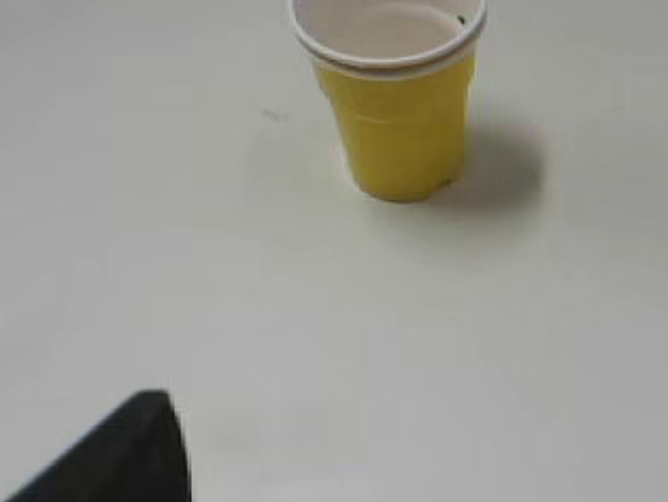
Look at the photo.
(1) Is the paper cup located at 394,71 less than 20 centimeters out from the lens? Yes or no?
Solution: No.
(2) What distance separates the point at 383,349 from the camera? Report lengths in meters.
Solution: 0.380
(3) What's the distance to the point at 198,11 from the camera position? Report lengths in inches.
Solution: 20.1
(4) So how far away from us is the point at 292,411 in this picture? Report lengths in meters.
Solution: 0.370
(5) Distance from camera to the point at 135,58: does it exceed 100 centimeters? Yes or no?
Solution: No.
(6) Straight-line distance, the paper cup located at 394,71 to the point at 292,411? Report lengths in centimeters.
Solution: 12.3
